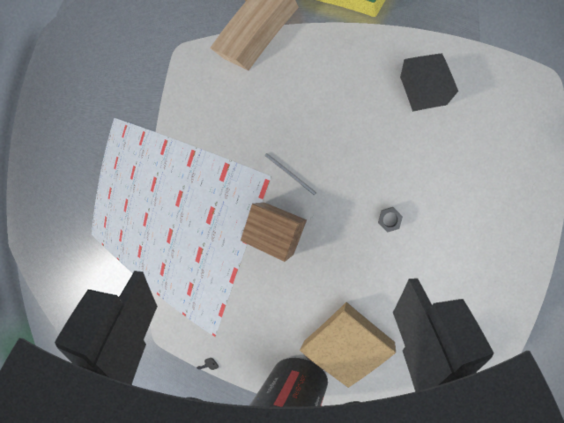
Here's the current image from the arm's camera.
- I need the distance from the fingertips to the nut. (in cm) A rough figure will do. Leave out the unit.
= 15
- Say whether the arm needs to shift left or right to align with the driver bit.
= right
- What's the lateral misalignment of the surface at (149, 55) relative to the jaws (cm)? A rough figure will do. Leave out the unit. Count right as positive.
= -20
